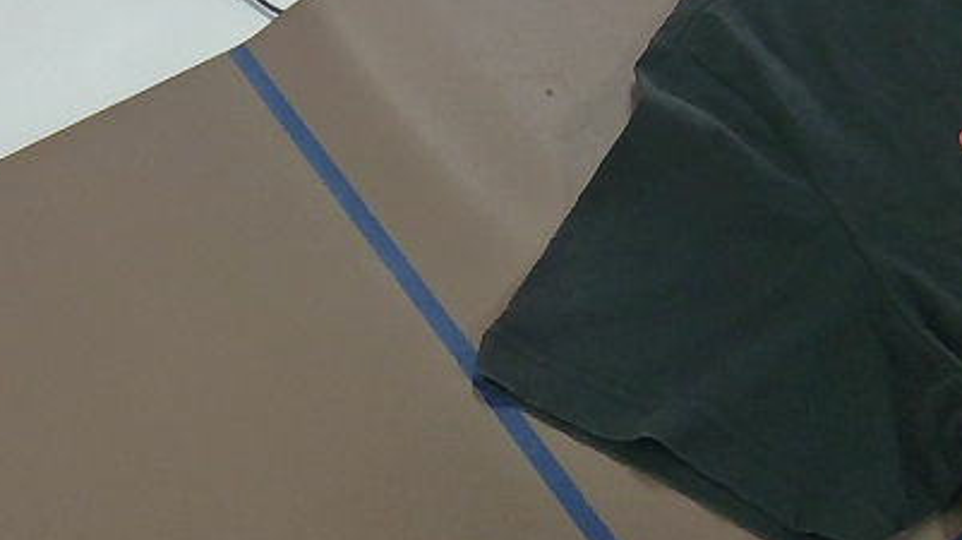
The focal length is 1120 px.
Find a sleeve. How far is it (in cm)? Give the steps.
Location: (701, 325)
Edges: (571, 211), (946, 445)
Size in the image = sqrt((946 - 571)^2 + (445 - 211)^2) = 442 px
Real size: about 19.2 cm
Depth = focal length * real size / size in the image = 1120 * 19.2 / 442 = 48.7 cm
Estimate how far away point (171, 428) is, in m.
0.488
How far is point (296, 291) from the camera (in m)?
0.520
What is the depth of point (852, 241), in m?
0.523
